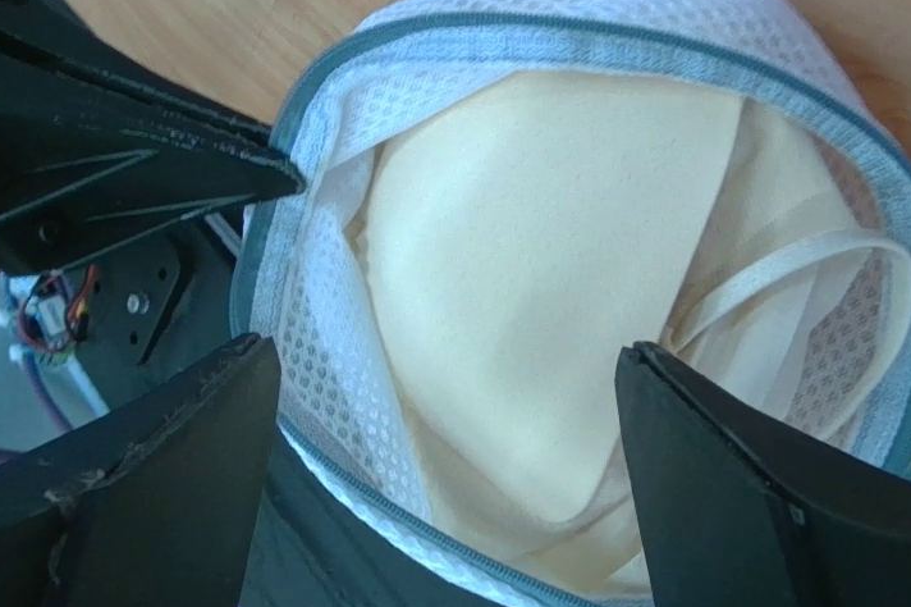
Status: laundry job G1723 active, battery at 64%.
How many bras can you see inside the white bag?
You can see one bra inside the bag.
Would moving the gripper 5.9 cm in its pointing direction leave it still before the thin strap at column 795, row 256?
Nope.
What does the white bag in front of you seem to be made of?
It seems to be made of a mesh fabric.
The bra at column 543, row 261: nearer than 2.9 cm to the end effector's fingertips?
Nope.
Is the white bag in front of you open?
Yes, the bag is open.
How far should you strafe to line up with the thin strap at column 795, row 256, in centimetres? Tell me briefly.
Estimate: 7.3 cm right.
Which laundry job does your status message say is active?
Job G1723
